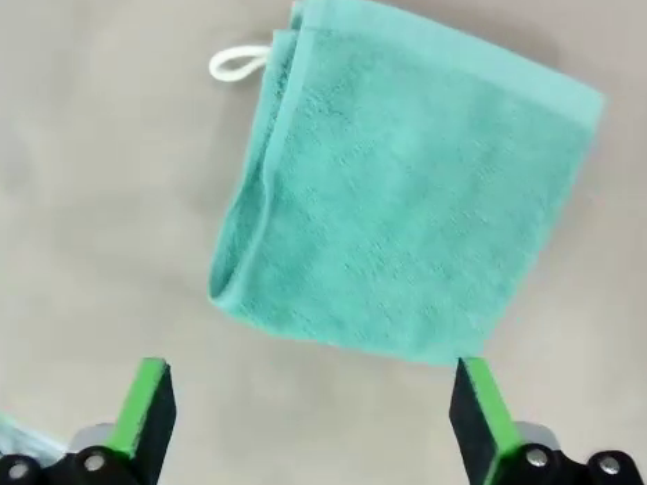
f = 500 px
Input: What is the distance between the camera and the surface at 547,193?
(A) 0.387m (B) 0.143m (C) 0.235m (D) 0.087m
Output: C
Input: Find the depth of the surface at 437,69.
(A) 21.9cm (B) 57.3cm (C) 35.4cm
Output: A
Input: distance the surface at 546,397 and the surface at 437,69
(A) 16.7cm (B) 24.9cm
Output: B
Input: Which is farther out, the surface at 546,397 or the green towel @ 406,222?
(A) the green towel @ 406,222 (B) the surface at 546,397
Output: B
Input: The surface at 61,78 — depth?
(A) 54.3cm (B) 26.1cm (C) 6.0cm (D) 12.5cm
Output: B
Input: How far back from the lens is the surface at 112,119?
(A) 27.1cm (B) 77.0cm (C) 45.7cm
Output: A
